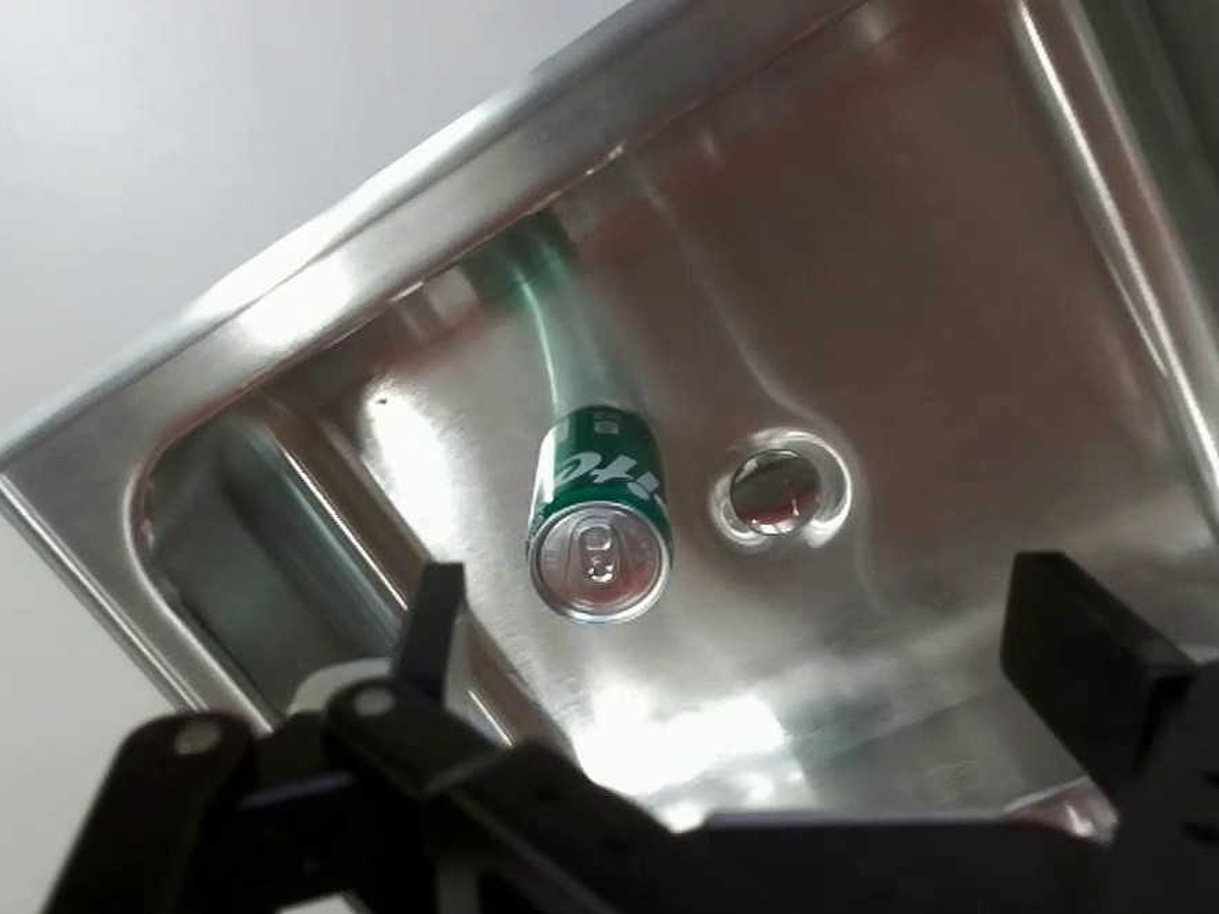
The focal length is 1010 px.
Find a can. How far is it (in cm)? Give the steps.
Position in the image: (597, 532)
Edge pixels: (531, 513), (667, 513)
Size in the image = 667 - 531 = 136 px
Actual size ~ 5.1 cm
Distance from the camera = focal length * actual size / size in the image = 1010 * 5.1 / 136 = 37.9 cm
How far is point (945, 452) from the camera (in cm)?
45.6
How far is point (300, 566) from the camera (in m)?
0.455
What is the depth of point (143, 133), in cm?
33.8
